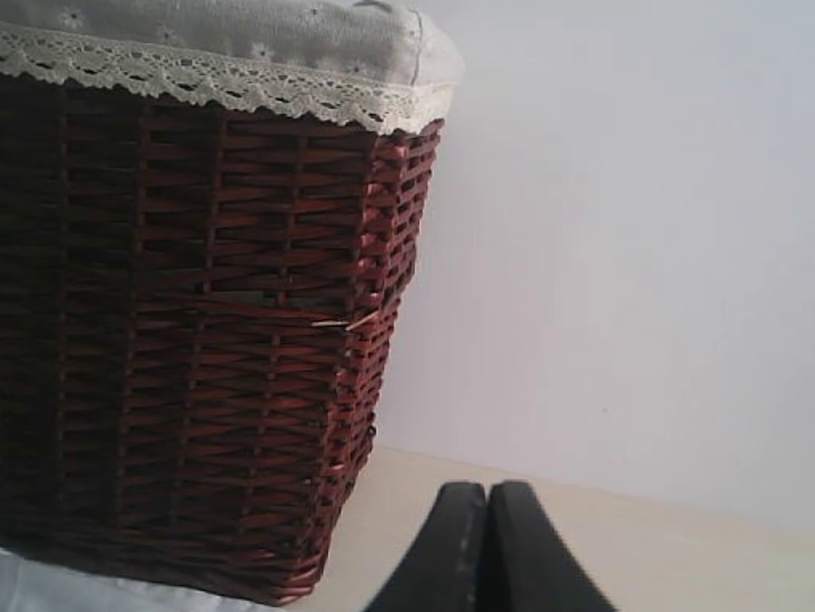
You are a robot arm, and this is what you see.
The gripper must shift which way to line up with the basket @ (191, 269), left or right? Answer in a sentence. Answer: The basket @ (191, 269) is positioned to the gripper's left.
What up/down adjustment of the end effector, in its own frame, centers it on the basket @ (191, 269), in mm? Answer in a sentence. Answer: The TCP, moving up or down in gripper coordinates to center on the basket @ (191, 269), needs to go 56 mm down.
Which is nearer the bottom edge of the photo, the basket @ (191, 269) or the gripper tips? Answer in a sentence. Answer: The gripper tips are closer to the bottom edge than the basket @ (191, 269).
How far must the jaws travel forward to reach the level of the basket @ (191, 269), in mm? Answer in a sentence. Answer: The axial distance from the jaws to the basket @ (191, 269) is 321 mm.
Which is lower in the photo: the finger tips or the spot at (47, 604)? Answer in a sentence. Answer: In the photo, the spot at (47, 604) appears lower than the finger tips.
